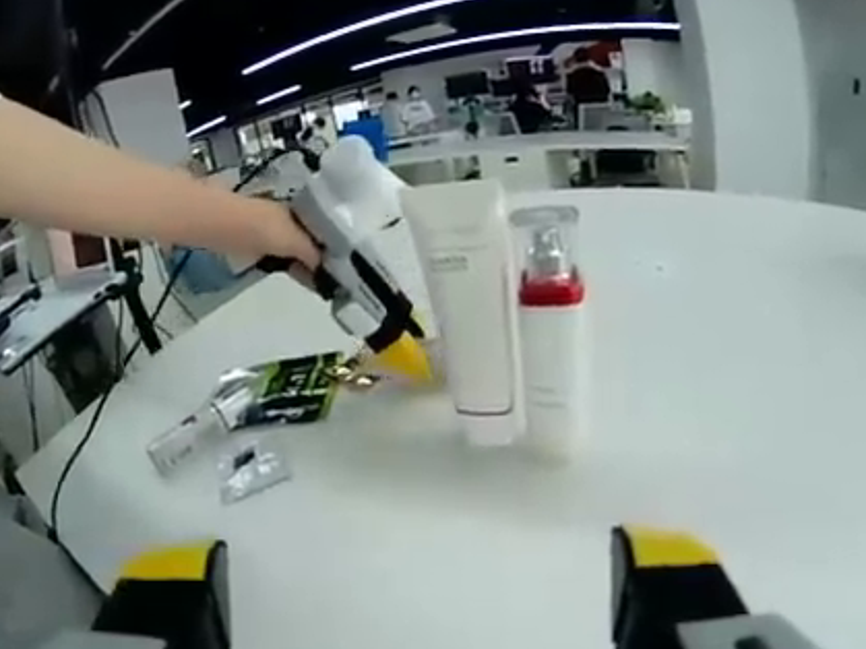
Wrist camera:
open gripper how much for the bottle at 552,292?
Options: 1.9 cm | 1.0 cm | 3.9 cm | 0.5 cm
3.9 cm
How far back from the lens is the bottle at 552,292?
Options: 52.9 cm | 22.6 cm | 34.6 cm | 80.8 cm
22.6 cm
